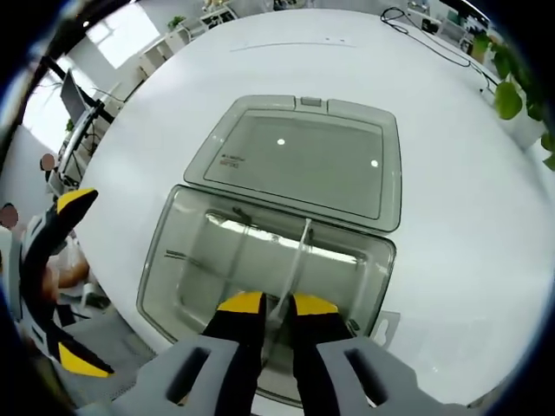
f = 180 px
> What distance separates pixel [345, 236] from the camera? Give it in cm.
Approximately 10.9 cm
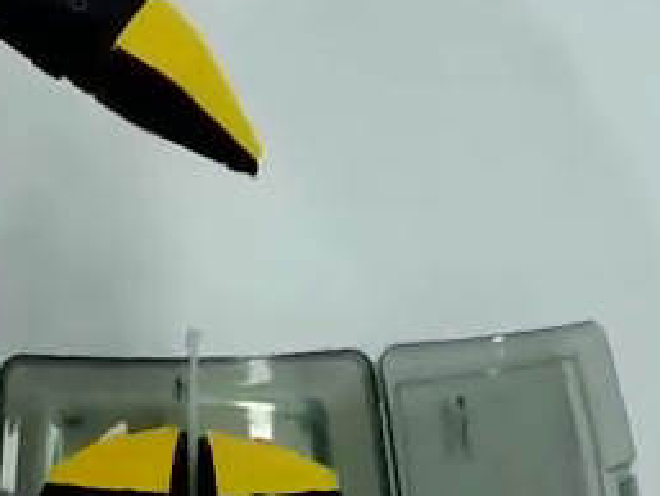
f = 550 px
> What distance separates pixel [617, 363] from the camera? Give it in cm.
Approximately 25.4 cm
